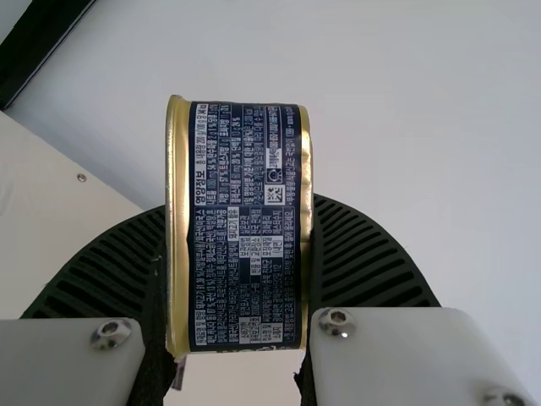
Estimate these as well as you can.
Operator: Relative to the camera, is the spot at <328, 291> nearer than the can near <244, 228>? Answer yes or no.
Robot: yes
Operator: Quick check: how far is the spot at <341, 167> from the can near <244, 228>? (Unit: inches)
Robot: 21.2 inches
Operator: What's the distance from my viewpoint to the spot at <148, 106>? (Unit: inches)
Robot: 21.0 inches
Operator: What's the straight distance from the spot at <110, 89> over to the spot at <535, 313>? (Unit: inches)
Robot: 39.8 inches
